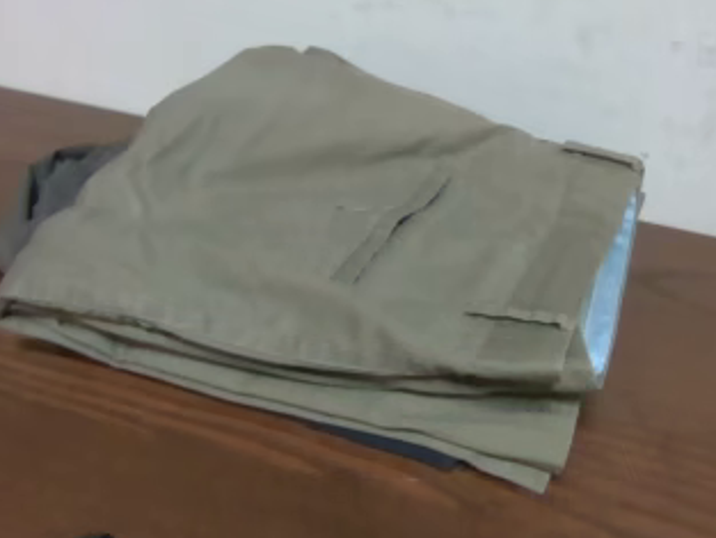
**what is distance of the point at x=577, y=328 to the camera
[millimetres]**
About 323 millimetres.

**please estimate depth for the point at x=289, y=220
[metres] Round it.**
0.40 metres or so.

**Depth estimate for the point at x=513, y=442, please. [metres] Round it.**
Roughly 0.32 metres from the viewpoint.

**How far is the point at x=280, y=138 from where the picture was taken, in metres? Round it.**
About 0.44 metres.

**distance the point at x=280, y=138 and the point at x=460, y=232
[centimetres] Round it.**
It comes to 12 centimetres.

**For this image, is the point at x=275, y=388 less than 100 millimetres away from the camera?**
No.

